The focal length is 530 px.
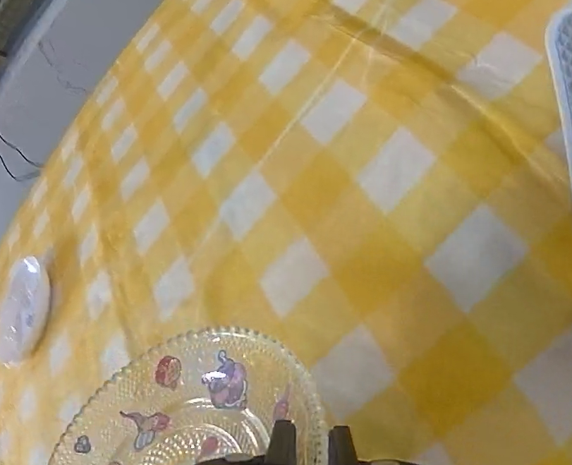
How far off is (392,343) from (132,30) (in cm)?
160.3

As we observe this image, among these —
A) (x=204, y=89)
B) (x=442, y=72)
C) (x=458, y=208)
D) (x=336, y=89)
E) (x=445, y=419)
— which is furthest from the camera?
(x=204, y=89)

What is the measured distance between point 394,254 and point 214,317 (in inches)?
4.01

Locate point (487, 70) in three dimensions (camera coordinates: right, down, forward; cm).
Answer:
(8.3, -7.1, 20.6)

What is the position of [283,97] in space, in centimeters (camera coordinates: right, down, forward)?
(-0.2, -7.6, 28.9)

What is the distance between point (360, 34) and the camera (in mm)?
268

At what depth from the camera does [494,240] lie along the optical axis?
17.7 cm

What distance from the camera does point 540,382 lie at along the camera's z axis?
0.486 feet

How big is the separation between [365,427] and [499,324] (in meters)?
0.062

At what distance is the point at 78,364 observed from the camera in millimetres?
339

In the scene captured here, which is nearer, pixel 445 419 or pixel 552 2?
pixel 445 419

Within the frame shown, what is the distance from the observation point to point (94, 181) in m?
0.422

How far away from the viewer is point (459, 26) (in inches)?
8.84

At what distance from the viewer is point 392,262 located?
203mm

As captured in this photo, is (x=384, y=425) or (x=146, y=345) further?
(x=146, y=345)

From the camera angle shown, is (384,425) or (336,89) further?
(336,89)

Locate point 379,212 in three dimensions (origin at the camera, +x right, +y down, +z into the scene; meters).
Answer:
(0.038, -0.009, 0.217)

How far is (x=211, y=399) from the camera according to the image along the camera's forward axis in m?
0.169

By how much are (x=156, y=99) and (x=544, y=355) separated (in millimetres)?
340

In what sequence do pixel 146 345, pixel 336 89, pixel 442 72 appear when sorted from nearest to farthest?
pixel 442 72
pixel 336 89
pixel 146 345

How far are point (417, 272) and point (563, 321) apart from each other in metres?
0.059

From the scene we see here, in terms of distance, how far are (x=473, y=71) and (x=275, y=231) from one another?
117 millimetres

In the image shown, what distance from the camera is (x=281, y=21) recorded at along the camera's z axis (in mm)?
323
